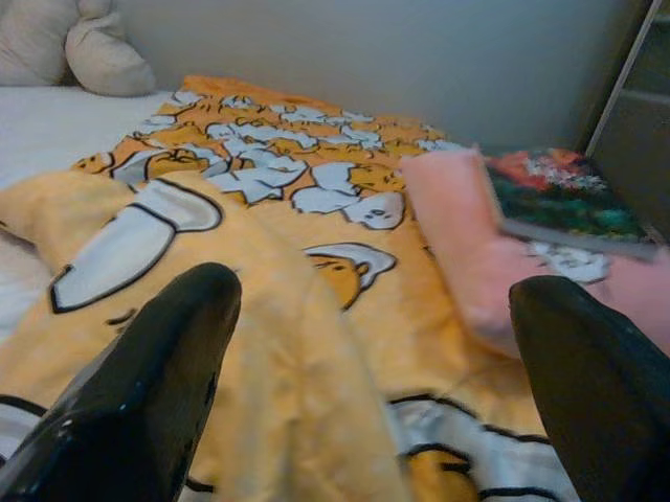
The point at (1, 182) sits 58.4 cm from the camera.
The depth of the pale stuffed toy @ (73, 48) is 110.9 cm.
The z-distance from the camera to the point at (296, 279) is 34.2 cm.
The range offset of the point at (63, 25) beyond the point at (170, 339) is 102.8 cm.
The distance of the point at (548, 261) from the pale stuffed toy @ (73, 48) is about 126.6 cm.
